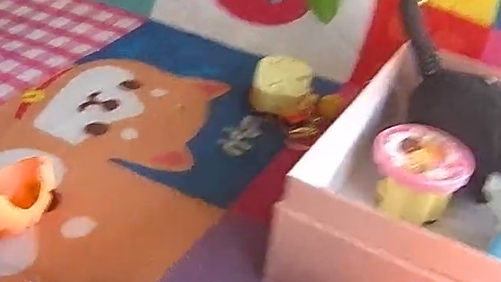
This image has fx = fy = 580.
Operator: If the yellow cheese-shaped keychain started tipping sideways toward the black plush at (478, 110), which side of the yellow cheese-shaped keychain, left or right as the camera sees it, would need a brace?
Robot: right
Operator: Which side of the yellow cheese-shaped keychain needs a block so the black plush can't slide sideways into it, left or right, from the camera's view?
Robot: right
